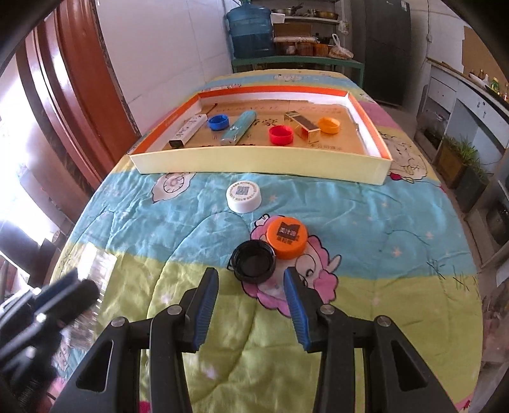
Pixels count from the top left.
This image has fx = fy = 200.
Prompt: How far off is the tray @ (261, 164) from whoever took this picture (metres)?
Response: Around 0.185 m

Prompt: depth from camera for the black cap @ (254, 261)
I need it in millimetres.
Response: Around 136 mm

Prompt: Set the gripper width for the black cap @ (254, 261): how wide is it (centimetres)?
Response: Around 3.2 cm

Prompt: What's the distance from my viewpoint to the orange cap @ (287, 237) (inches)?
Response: Around 5.3 in

